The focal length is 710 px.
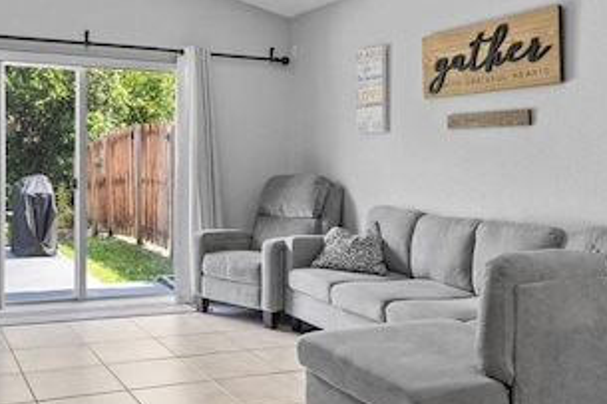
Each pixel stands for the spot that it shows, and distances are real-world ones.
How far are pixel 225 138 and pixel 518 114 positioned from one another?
2.74 metres

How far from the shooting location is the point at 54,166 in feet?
18.6

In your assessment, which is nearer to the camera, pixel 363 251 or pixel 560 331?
pixel 560 331

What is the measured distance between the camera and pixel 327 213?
19.0 feet

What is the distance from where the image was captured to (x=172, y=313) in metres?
5.59

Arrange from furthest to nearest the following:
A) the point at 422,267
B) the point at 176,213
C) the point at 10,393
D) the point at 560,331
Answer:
the point at 176,213 > the point at 422,267 > the point at 10,393 > the point at 560,331

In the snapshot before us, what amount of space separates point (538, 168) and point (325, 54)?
7.81 ft

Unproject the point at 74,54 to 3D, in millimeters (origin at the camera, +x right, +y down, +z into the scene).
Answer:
(-1859, -1197, 5544)

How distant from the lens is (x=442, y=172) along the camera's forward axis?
4911 millimetres

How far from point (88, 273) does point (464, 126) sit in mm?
3290

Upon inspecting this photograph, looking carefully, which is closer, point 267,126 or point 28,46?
point 28,46

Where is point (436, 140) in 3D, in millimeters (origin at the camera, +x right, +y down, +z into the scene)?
(877, -424, 4958)

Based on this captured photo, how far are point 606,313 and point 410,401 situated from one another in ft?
2.93

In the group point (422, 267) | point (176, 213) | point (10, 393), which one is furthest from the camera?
point (176, 213)

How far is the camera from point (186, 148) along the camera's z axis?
5990mm

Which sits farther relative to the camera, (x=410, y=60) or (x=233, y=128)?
(x=233, y=128)

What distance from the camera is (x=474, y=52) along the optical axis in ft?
15.0

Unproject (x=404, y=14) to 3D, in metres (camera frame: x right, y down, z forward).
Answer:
(0.71, -1.34, 5.16)

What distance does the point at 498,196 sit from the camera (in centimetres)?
448

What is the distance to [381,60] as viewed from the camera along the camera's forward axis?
536 centimetres

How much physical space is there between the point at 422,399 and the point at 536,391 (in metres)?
0.48

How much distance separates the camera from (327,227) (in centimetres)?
573

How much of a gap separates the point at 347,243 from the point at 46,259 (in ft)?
8.48
